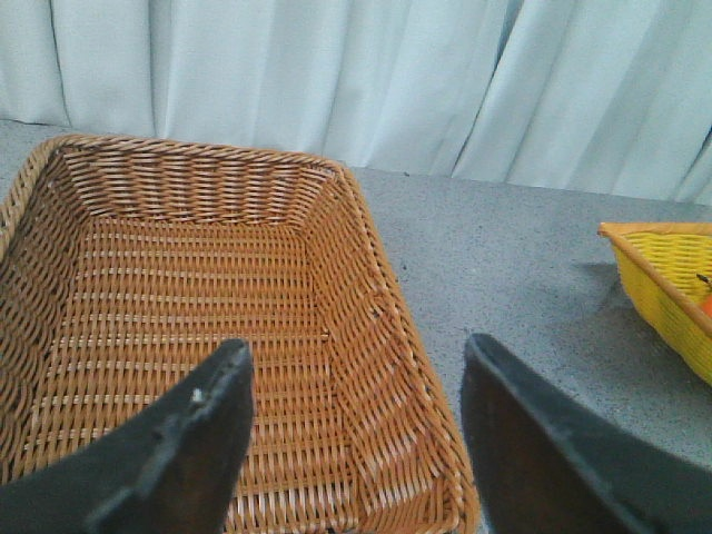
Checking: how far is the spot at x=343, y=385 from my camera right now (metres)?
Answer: The spot at x=343, y=385 sits about 0.338 metres away.
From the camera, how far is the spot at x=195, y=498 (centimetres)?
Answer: Maybe 7.6 centimetres.
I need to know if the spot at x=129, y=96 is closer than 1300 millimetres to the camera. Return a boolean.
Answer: True
